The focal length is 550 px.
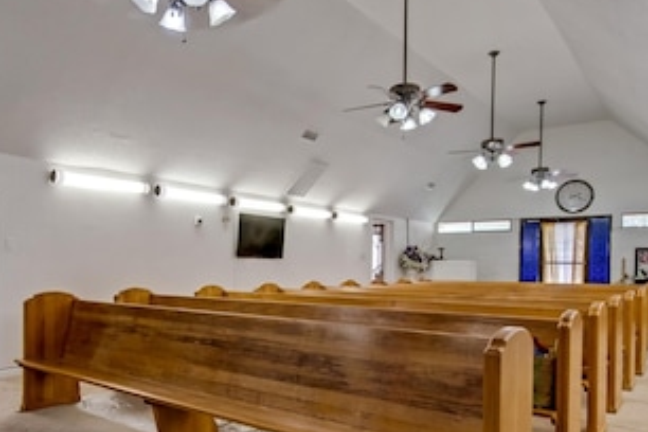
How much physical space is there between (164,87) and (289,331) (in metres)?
3.48

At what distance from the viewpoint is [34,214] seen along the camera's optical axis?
206 inches

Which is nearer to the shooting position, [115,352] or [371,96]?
[115,352]

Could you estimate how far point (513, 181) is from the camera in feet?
40.3

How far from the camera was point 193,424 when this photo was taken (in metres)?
2.87

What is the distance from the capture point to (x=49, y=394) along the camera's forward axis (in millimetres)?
3694

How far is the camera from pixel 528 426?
2107mm

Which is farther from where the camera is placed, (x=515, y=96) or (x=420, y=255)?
(x=420, y=255)

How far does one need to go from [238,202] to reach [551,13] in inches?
165

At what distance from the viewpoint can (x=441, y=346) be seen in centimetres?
223

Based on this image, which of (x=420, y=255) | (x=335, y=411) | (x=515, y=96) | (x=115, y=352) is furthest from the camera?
(x=420, y=255)

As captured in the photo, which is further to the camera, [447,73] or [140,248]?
[447,73]

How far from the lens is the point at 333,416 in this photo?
7.85 feet

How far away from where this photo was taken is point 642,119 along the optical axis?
801 cm

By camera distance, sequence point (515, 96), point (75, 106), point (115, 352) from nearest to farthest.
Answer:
point (115, 352) → point (75, 106) → point (515, 96)

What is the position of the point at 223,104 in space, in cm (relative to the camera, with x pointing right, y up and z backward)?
(-111, 115, -601)

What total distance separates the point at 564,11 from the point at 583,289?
2.91 metres

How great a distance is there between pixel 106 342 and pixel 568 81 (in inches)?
295

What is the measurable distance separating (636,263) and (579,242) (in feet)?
3.46

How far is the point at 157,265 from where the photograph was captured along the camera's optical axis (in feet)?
21.3

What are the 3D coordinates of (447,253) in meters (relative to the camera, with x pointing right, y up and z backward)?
(2.69, -0.92, -12.80)

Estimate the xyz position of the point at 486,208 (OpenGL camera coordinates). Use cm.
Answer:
(340, 6, -1254)

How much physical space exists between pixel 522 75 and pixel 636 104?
147 cm
